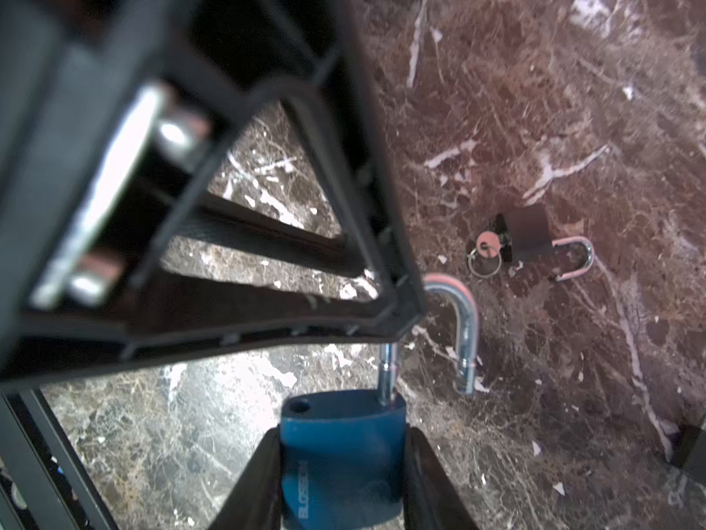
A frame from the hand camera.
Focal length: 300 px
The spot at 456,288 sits 8.8 cm from the camera.
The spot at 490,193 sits 21.5 cm from the camera.
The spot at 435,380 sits 20.1 cm from the camera.
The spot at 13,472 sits 18.1 cm from the camera.
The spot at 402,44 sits 22.1 cm from the camera.
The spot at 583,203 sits 21.7 cm from the camera.
